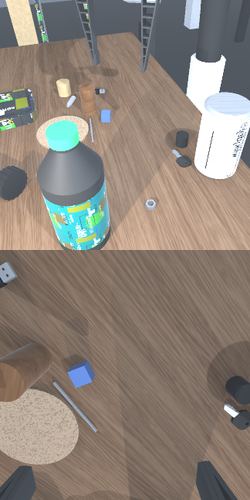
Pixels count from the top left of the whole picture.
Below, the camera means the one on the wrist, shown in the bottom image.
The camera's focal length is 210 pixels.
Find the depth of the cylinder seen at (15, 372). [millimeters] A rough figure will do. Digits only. 154
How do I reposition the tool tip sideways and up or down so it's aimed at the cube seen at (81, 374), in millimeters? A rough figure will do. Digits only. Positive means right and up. [-40, +13]
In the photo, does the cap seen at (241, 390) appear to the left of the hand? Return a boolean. false
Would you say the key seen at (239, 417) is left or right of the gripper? right
